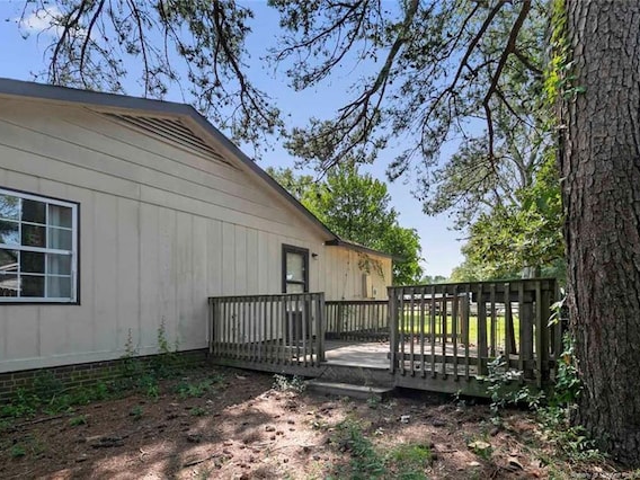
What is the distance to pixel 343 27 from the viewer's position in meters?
7.61

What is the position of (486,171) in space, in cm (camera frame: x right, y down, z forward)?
(429, -176, 1100)

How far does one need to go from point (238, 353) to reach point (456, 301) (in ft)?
13.4

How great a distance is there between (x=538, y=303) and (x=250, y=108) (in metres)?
6.75

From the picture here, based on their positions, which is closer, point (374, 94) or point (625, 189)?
point (625, 189)

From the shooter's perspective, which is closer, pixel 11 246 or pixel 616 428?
pixel 616 428

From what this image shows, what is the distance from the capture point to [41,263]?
5.73 metres

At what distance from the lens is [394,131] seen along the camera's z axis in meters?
9.21

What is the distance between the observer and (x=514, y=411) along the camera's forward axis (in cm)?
448

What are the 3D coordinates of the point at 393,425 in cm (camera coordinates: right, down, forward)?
(78, 194, 450)

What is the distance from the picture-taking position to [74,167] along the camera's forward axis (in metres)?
6.21

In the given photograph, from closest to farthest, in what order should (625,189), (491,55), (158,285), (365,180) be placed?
(625,189) < (158,285) < (491,55) < (365,180)

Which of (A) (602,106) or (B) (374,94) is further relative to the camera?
(B) (374,94)

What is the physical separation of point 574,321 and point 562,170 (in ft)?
4.38

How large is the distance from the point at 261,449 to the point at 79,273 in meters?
3.78

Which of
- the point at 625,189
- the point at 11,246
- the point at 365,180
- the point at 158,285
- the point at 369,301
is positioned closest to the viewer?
the point at 625,189

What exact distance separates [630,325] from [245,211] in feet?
24.3

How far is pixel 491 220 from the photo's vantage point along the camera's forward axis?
8002 mm

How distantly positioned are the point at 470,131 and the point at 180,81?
6.39 metres

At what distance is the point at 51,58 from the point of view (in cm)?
776

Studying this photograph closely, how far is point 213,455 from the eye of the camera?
3.84 metres

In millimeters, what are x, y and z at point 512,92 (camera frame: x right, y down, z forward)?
(4078, -3119, 9042)

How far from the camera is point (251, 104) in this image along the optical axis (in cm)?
888
